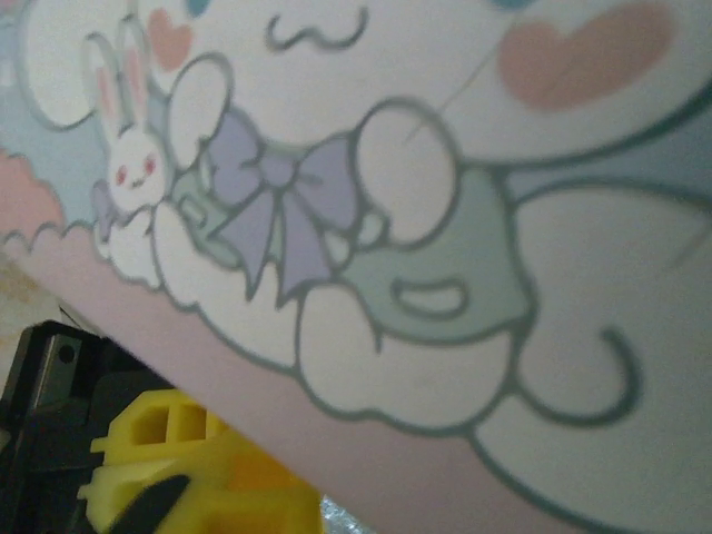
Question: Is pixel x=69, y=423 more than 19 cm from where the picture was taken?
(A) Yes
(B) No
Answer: (B) No

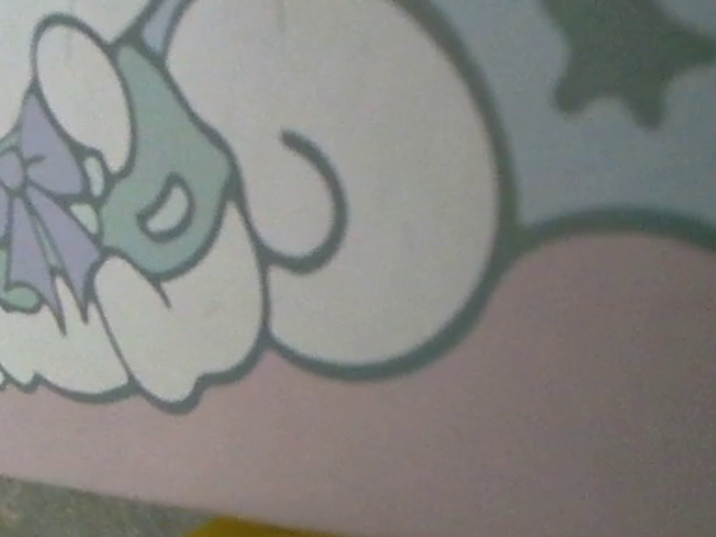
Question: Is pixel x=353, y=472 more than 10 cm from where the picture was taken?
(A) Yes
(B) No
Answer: (B) No

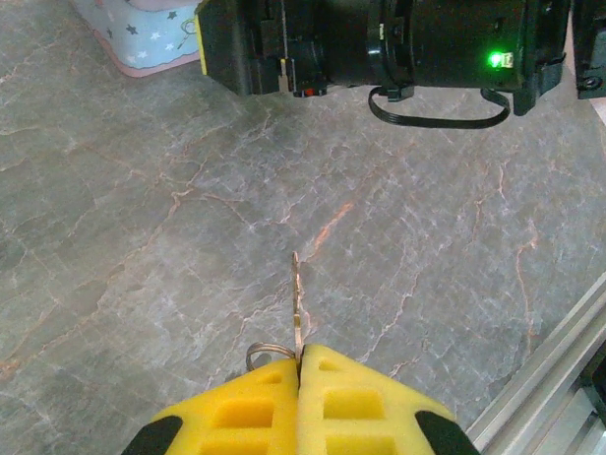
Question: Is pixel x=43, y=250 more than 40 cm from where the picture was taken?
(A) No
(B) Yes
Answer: (A) No

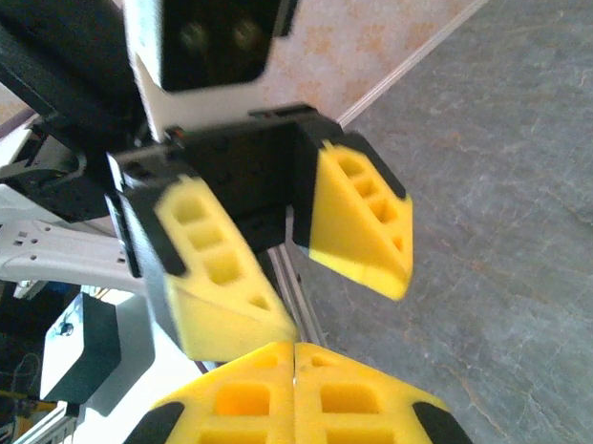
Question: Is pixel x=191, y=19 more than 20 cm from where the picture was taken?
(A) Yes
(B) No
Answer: (B) No

